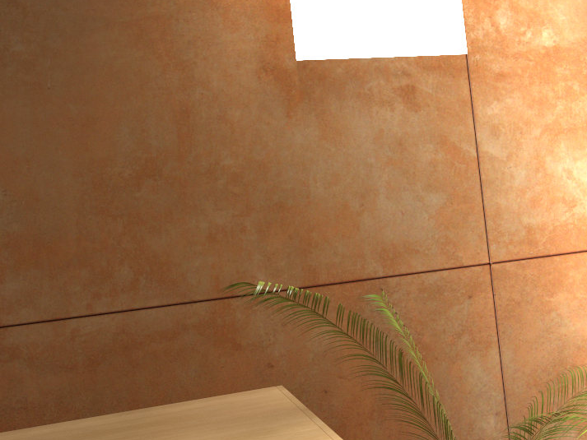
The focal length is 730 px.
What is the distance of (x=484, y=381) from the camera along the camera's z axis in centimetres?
240

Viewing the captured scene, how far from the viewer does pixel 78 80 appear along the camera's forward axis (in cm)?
215

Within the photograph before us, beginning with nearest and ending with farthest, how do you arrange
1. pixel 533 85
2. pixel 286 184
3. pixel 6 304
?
pixel 6 304 → pixel 286 184 → pixel 533 85

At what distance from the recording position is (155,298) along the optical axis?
7.15 ft

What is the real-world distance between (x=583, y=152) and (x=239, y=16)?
1283mm

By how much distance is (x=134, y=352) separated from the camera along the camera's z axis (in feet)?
7.10

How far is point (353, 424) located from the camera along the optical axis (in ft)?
7.55

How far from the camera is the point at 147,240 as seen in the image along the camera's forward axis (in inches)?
85.9

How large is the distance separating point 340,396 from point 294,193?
2.13ft

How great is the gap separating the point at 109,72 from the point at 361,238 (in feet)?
3.00

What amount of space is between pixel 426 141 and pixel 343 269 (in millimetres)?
510

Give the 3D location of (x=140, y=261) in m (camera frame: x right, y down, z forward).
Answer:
(-0.45, 0.12, 2.17)

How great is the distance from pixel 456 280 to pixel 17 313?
1338 mm

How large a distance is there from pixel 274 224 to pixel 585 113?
119cm

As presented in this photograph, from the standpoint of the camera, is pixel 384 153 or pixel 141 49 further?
pixel 384 153

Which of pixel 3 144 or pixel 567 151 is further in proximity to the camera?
pixel 567 151

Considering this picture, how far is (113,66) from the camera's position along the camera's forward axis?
7.13 feet

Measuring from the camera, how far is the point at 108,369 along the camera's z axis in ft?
7.04

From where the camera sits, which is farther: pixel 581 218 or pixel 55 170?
pixel 581 218

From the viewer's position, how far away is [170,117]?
2207 mm

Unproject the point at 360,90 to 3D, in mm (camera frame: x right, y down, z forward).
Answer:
(216, -421, 2342)

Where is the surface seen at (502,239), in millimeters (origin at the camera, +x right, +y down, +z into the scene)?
(708, 67, 2437)

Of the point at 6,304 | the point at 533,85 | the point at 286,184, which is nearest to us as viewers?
the point at 6,304
